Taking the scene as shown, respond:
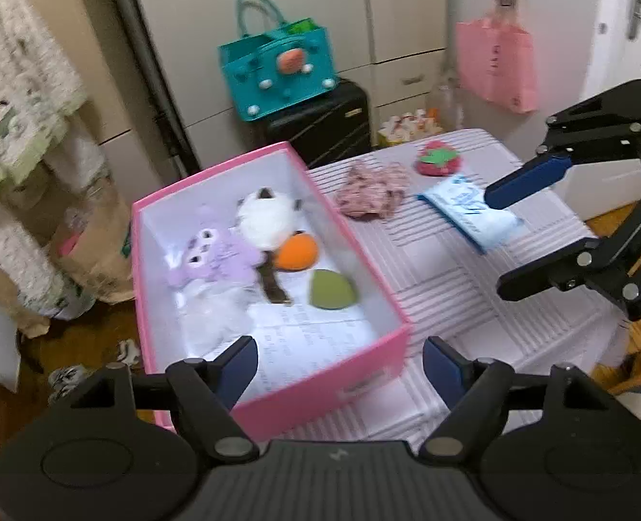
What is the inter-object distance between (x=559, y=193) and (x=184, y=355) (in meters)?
1.20

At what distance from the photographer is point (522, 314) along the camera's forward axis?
1.146ft

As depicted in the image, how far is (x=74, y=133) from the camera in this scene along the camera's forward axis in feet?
2.89

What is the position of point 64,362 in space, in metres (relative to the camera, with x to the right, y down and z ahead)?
(-1.019, 0.402, 1.116)

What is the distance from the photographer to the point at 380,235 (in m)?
0.45

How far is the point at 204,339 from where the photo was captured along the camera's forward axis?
1.230 ft

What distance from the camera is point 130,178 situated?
1.17 metres

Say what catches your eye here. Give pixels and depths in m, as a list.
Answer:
- green ball (331,289): 0.378 m
- blue-and-white packet (470,215): 0.430 m
- white round plush (263,217): 0.406 m
- striped tabletop (468,289): 0.383 m
- floral cloth (371,193): 0.439 m
- purple plush (218,260): 0.386 m

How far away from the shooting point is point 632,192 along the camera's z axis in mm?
1113

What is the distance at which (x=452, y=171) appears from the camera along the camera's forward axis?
1.626 ft

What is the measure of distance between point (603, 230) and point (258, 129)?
1.36 meters

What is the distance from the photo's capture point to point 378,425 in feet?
1.00

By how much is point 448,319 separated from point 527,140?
0.97 metres

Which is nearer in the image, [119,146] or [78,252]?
[78,252]

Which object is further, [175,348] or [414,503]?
[175,348]

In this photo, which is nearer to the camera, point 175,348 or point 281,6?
point 175,348

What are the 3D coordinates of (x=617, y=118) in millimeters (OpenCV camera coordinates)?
(160, -77, 132)

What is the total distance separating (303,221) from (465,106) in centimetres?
111.1
